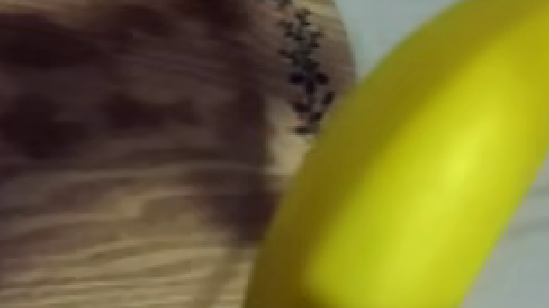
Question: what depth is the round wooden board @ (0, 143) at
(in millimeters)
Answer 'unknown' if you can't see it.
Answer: 288 millimetres

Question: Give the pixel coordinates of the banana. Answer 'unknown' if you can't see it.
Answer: (432, 233)

